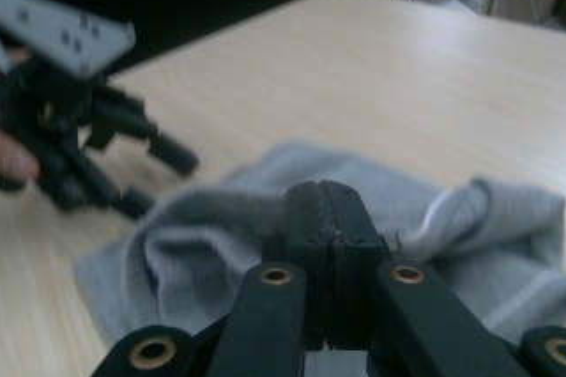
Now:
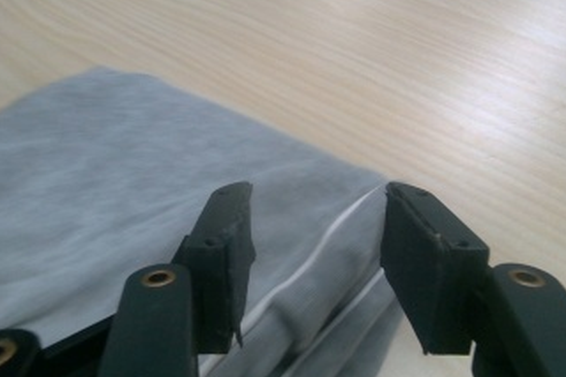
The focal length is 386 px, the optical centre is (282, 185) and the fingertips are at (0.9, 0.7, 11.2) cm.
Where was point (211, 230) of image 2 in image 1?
[449, 253]
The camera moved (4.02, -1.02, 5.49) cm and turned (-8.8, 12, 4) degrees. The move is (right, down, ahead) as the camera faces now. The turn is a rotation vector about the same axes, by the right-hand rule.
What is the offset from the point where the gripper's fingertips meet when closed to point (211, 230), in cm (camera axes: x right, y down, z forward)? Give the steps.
In image 1: (449, 253)
Lens distortion: small
With the camera's turn undone = (449, 253) rotated by (8.8, -12, -4) degrees = (360, 182)
Parallax in x = 360 - 211 = 149 px
Pixels from centre = 360 - 282 = 78 px
Depth = (focal length * move right - pixels from centre * move ahead) / parallax = (386 * 4.02 - 78 * 5.49) / 149 = (1551.72 - 428.22) / 149 = 1123.5 / 149 = 7.5 cm
Right of the camera = (x - centre x) * depth / focal length = (211 - 282) * 7.5 / 386 = -1.4 cm
Down from the camera = (y - centre y) * depth / focal length = (230 - 185) * 7.5 / 386 = 0.9 cm
From the fingertips = (right, down, depth) - fingertips = (-1.4, 0.9, 7.5) - (0.9, 0.7, 11.2) = (-2.3, 0.2, -3.7) cm
Would closing now pinch that exact spot? maybe
